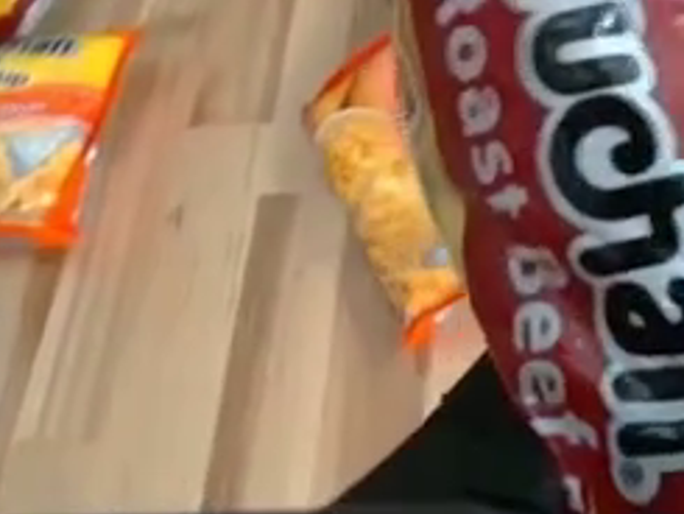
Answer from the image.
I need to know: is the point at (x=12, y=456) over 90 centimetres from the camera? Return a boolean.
false

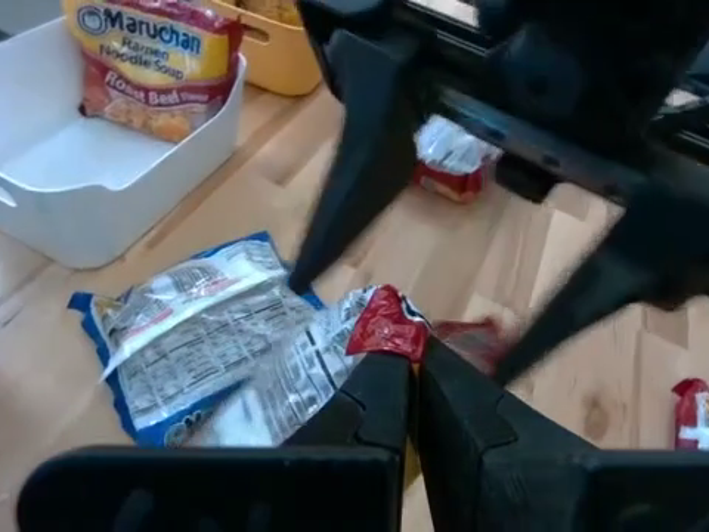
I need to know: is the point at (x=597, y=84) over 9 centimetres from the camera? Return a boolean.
true

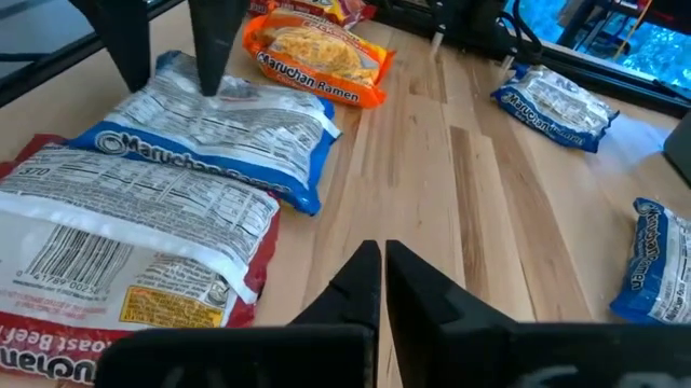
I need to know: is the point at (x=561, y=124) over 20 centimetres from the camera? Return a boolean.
true

